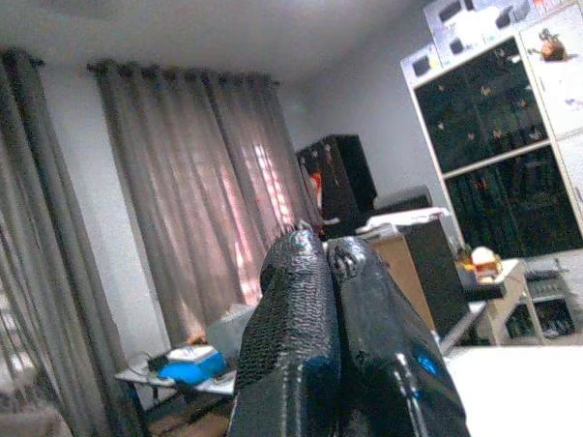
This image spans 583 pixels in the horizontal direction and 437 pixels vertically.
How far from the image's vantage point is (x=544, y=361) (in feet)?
2.99

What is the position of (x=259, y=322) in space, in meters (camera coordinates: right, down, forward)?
(-0.006, 0.018, 0.068)

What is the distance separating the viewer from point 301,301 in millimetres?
68

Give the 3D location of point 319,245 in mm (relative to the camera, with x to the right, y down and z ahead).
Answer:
(6, 6, 88)

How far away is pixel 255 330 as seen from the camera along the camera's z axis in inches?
2.66

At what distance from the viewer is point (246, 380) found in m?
0.06

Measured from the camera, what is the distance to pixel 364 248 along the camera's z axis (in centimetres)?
8.5

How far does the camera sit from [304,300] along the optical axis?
0.224ft

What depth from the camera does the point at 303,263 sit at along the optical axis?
0.08 metres

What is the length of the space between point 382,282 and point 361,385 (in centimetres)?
2.0

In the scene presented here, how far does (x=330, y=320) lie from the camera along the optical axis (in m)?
0.07

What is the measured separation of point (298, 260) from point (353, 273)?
1.1 cm

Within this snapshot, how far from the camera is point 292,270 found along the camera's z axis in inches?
3.01

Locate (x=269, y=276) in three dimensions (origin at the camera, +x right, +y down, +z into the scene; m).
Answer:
(-0.005, 0.013, 0.084)
